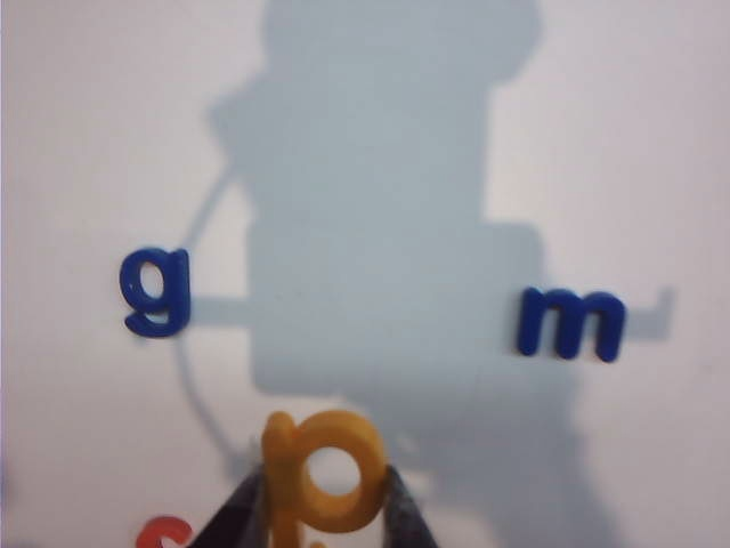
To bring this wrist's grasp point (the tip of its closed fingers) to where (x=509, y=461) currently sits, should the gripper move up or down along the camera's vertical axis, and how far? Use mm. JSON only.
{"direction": "down", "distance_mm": 33}

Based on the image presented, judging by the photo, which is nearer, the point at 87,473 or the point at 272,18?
the point at 272,18

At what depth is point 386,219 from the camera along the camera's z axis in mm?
176

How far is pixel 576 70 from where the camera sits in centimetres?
16.1

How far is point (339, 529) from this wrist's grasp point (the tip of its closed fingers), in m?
0.017

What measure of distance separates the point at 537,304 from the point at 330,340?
2.88 inches

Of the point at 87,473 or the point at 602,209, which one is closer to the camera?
the point at 602,209

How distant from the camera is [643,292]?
17.6 cm

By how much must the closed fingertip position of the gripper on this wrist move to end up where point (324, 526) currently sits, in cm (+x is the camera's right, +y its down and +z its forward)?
(-0.1, 1.4, 1.0)

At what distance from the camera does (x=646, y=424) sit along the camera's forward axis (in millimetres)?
187

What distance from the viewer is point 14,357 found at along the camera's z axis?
19.6 cm

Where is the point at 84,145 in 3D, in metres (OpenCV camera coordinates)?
(-0.097, -0.043, 0.176)

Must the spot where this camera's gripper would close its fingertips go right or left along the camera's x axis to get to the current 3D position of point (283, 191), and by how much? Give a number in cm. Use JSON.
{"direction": "left", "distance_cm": 2.1}

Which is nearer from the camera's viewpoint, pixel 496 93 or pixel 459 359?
pixel 496 93

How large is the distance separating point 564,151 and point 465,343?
0.072 m

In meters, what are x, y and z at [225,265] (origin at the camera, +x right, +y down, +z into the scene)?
(-0.052, -0.002, 0.183)

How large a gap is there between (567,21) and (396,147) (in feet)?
0.208

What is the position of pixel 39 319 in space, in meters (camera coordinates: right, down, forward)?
(-0.122, 0.017, 0.192)

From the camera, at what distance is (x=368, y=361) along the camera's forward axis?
18.8cm

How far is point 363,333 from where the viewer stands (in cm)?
18.6

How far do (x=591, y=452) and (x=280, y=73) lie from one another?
0.562 ft

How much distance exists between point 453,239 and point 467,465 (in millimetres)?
86

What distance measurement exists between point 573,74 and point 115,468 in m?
0.218

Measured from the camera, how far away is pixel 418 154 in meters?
0.170

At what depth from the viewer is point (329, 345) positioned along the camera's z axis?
0.187 metres
